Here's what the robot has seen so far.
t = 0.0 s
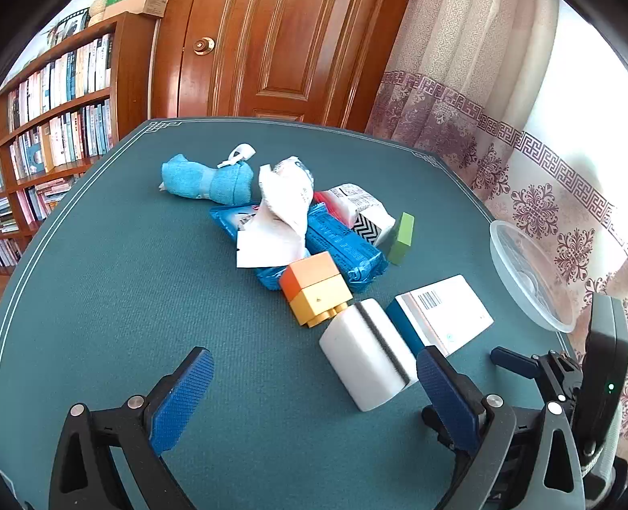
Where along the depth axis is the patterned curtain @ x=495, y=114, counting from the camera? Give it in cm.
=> roughly 44.3 cm
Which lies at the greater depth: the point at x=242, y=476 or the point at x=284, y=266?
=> the point at x=284, y=266
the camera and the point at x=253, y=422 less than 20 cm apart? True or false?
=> true
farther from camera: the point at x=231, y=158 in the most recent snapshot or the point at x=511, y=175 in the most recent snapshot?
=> the point at x=511, y=175 in the most recent snapshot
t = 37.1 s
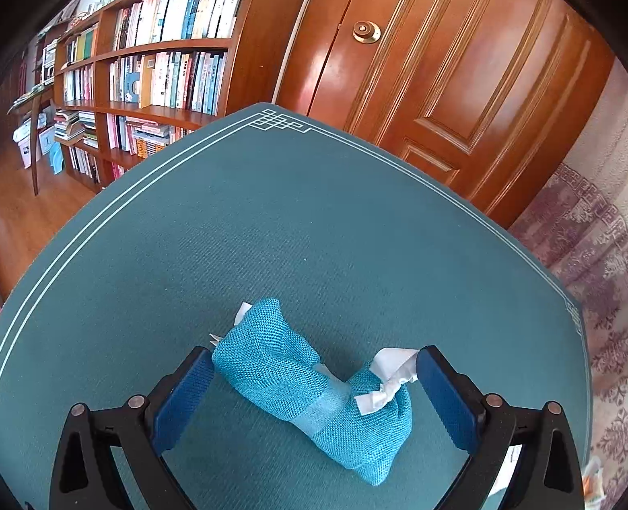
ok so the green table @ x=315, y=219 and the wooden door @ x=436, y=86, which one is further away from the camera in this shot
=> the wooden door
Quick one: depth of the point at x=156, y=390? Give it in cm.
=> roughly 6.6 cm
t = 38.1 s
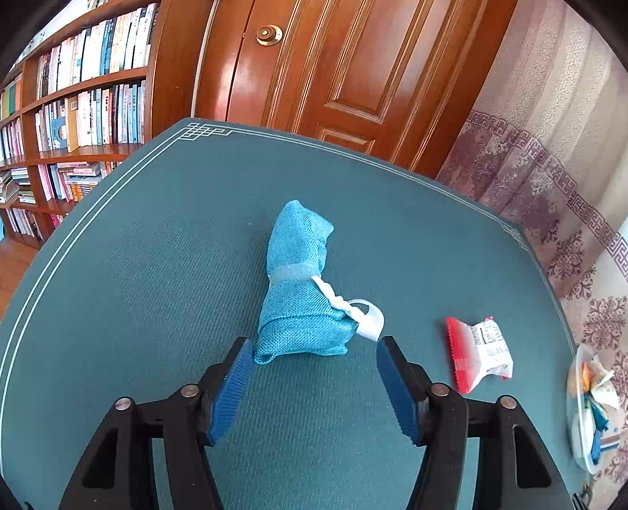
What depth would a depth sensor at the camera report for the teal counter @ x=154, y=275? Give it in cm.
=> roughly 15.2 cm
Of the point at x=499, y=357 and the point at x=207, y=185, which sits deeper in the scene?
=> the point at x=207, y=185
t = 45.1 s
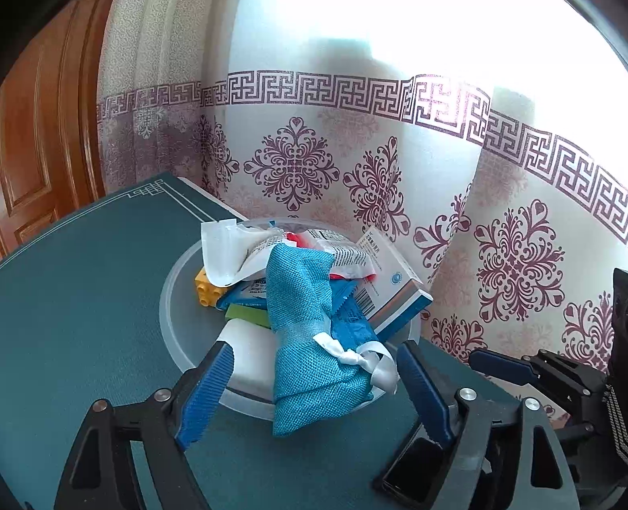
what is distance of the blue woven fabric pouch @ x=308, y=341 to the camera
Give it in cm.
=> roughly 11.8 cm
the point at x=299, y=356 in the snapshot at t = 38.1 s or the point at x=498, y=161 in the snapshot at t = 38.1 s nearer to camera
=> the point at x=299, y=356 in the snapshot at t = 38.1 s
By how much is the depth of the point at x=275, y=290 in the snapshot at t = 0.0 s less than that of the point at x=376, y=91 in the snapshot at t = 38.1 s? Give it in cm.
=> 41.9 cm
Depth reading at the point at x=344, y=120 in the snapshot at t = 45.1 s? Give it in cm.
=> roughly 28.8 cm
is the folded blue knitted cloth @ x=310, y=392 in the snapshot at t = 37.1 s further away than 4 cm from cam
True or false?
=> true
